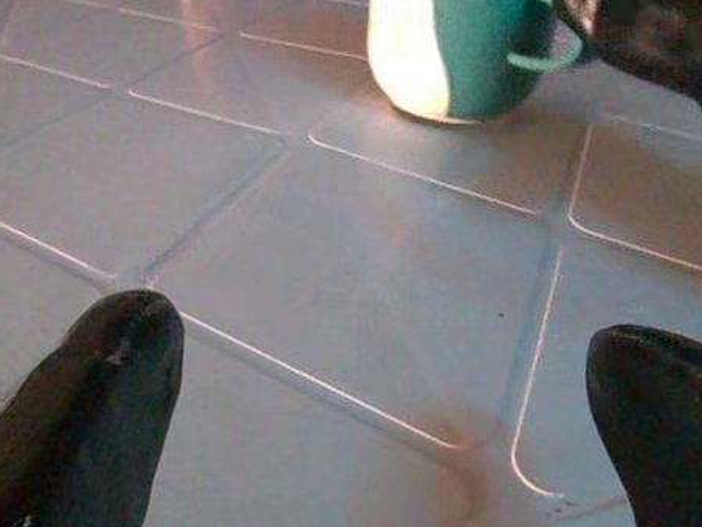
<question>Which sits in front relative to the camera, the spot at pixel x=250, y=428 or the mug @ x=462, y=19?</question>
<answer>I'd say the spot at pixel x=250, y=428.</answer>
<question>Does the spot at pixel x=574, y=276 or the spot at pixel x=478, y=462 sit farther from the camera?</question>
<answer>The spot at pixel x=574, y=276 is the farther one.</answer>
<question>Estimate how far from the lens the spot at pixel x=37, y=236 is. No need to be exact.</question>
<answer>That's 8 inches.</answer>
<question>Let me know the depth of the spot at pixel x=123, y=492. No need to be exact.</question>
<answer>It's roughly 3 inches from the lens.</answer>
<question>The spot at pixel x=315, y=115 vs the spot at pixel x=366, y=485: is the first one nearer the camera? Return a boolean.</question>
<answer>false</answer>
